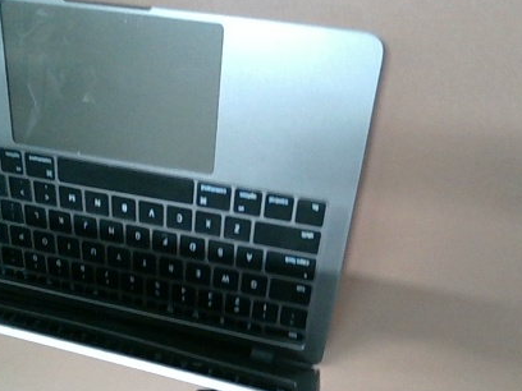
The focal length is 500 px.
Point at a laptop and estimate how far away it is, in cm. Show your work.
Pixel: (140, 171)
Edges: (84, 354), (133, 6)
Apparent size = √((133 − 84)² + (354 − 6)²) = 351 px
Physical size ≈ 20.2 cm
Distance from the camera = focal length × physical size ÷ apparent size = 500 × 20.2 ÷ 351 = 28.8 cm
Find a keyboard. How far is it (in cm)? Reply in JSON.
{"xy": [188, 251], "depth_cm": 32.0}
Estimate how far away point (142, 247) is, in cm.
32.7
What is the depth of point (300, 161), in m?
0.28
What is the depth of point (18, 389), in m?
0.42
